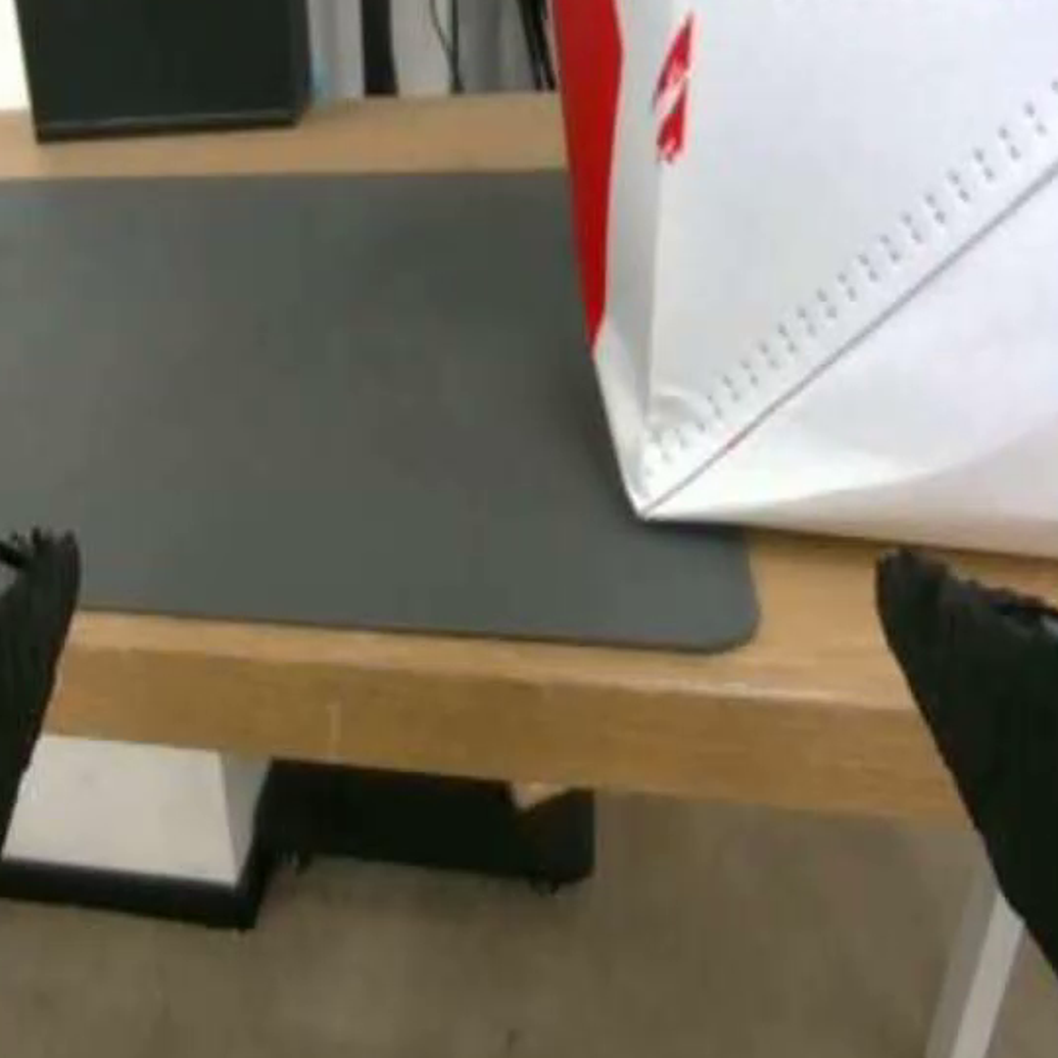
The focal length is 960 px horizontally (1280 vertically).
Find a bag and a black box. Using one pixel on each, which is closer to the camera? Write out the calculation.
Bag: pixel (953, 149), depth ≈ 19.0 cm
Black box: pixel (142, 42), depth ≈ 69.9 cm
Depths: 19.0 < 69.9
Closer to the camera: bag
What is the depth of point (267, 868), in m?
1.392
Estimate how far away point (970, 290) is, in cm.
19.7
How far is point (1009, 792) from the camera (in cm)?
9.9
